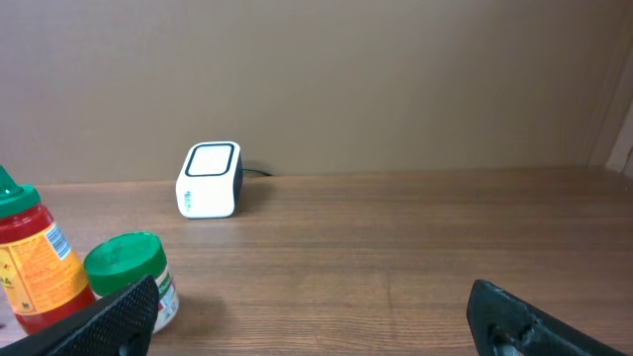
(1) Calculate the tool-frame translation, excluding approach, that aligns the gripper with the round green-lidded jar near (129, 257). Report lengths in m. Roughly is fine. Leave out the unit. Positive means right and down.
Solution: (-0.17, 0.12)
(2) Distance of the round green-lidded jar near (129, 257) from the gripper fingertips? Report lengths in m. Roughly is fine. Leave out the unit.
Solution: 0.26
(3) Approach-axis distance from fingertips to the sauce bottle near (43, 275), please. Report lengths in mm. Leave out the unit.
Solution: 139
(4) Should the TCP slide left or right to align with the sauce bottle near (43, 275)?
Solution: left
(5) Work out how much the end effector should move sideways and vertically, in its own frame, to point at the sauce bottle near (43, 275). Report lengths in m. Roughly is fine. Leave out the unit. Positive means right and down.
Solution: (-0.23, 0.12)
